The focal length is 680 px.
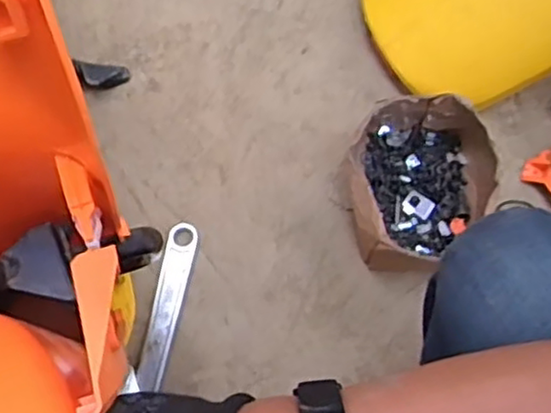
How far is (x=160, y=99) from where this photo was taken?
93.2cm

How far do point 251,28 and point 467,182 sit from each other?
36.6 cm

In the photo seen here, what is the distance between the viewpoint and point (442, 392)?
1.096ft

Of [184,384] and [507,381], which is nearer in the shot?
[507,381]

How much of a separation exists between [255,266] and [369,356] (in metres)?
0.18

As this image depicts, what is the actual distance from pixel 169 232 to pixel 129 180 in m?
0.09

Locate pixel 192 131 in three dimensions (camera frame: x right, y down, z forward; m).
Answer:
(-0.112, -0.100, 0.922)

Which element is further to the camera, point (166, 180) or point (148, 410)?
point (166, 180)

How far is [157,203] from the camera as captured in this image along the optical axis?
890 millimetres

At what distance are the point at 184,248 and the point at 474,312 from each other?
51.0 cm

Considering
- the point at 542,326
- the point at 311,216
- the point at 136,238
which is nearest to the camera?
the point at 542,326

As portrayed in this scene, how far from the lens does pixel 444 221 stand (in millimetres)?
865

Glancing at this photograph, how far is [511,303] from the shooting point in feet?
1.29

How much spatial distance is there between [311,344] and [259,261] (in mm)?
128

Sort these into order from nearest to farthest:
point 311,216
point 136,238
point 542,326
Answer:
point 542,326, point 136,238, point 311,216

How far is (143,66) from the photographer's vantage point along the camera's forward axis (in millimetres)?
944

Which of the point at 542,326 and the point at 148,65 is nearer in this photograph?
the point at 542,326

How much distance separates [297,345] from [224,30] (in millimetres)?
449

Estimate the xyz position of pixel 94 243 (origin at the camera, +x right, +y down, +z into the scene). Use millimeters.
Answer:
(-86, 18, 324)

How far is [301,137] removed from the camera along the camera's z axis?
34.87 inches

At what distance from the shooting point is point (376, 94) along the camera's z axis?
0.94 metres

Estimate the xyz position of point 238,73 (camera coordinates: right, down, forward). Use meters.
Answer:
(-0.052, -0.183, 0.953)

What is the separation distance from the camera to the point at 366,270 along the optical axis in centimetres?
86.1
